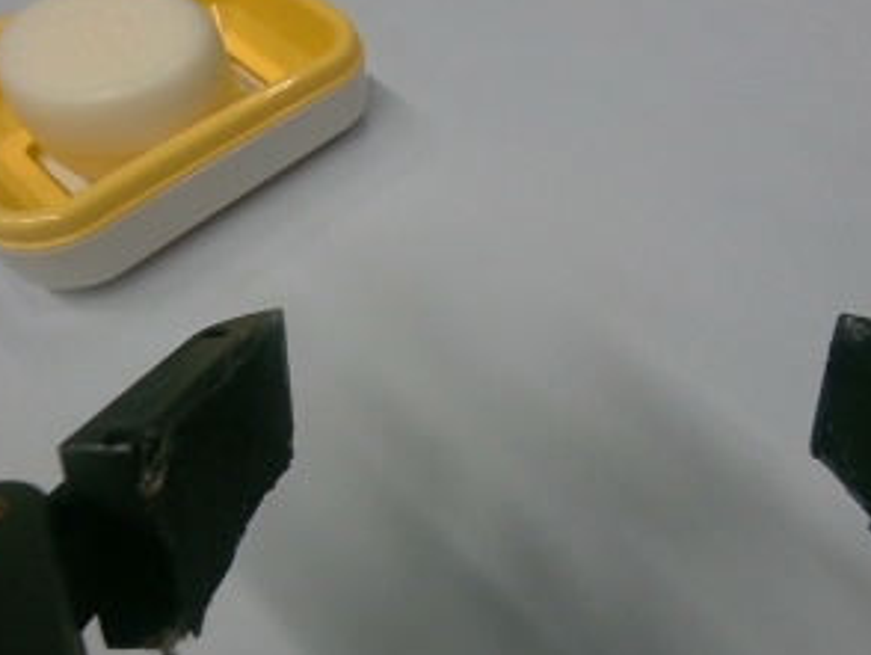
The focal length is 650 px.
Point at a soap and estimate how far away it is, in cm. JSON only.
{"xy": [117, 72], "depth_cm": 18.3}
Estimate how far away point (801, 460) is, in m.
0.184
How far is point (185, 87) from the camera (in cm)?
18.8
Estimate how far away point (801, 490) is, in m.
0.179
